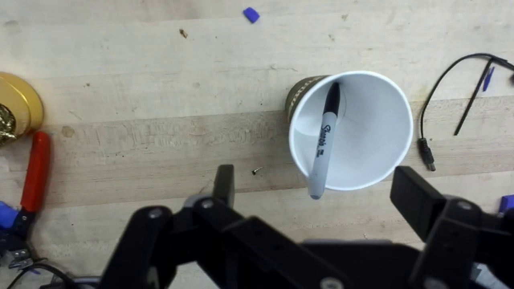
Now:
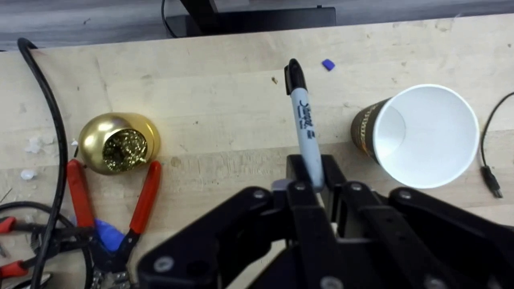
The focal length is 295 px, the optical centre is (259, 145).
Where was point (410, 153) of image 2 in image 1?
[339, 129]
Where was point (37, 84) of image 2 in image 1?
out of view
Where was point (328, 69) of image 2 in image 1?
[251, 20]
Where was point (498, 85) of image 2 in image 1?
[451, 47]
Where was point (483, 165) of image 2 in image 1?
[420, 137]
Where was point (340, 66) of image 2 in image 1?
[266, 17]
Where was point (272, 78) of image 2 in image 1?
[180, 31]
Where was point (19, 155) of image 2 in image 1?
out of view
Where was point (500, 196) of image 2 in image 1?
[433, 169]
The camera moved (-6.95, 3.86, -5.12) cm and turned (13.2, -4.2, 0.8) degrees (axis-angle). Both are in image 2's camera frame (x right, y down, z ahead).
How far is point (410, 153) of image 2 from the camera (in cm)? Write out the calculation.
Same point in image 1: (339, 129)
Lens distortion: small
With the camera's turn undone = (339, 129) rotated by (-13.2, 4.2, -0.8) degrees = (364, 197)
Disparity in x = 364 - 410 = -46 px
Pixels from centre = 364 - 259 = 105 px
Depth = (focal length * move right - pixels from centre * move ahead) / disparity = (295 * (-6.95) - 105 * (-5.12)) / (-46) = (-2050.25 - (-537.6)) / (-46) = -1512.65 / (-46) = 32.9 cm
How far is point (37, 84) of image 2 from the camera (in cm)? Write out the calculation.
Same point in image 1: out of view, so can't triangulate
Estimated depth ≈ 34.6 cm
